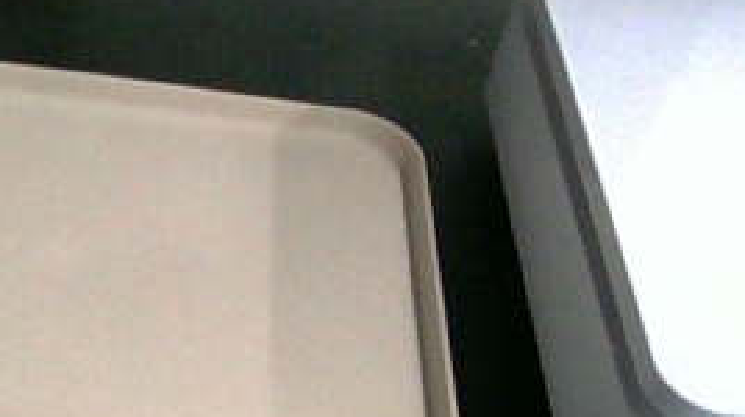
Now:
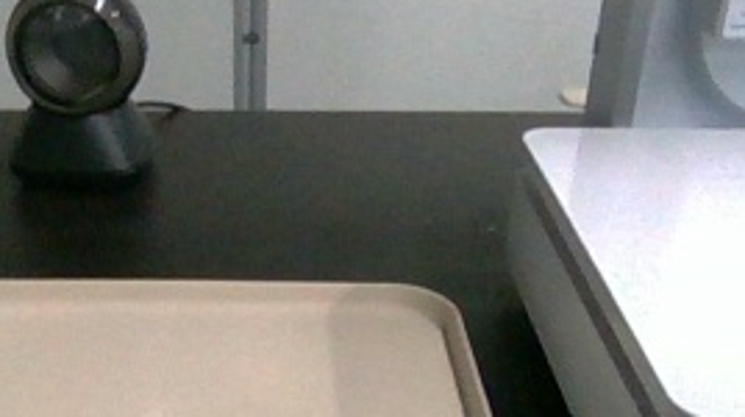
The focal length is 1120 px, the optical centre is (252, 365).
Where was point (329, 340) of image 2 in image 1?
[272, 174]
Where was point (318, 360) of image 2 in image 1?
[258, 199]
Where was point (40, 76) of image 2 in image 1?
out of view
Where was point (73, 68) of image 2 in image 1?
out of view
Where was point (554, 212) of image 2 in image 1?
[554, 71]
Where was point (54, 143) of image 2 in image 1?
out of view
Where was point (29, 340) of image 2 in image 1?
out of view
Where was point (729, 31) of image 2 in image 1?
out of view
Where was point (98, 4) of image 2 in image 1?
out of view
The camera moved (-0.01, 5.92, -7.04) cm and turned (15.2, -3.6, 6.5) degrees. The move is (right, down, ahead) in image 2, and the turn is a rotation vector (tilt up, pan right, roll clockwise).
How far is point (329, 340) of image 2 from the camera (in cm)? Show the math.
In image 1: (272, 174)
Lens distortion: small
With the camera's turn undone = (272, 174) rotated by (-15.2, 3.6, -6.5) degrees = (338, 468)
Shift in y = 468 - 340 = 128 px
Pixels from centre = 468 - 365 = 103 px
Depth = (focal length · move down - pixels from centre · move ahead) / shift = (1120 · 5.92 - 103 · (-7.04)) / 128 = (6630.4 - (-725.12)) / 128 = 7355.52 / 128 = 57.5 cm
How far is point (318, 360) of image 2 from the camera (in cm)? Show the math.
In image 1: (258, 199)
Lens distortion: small
With the camera's turn undone = (258, 199) rotated by (-15.2, 3.6, -6.5) degrees = (327, 494)
Shift in y = 494 - 360 = 134 px
Pixels from centre = 494 - 365 = 129 px
Depth = (focal length · move down - pixels from centre · move ahead) / shift = (1120 · 5.92 - 129 · (-7.04)) / 134 = (6630.4 - (-908.16)) / 134 = 7538.56 / 134 = 56.3 cm
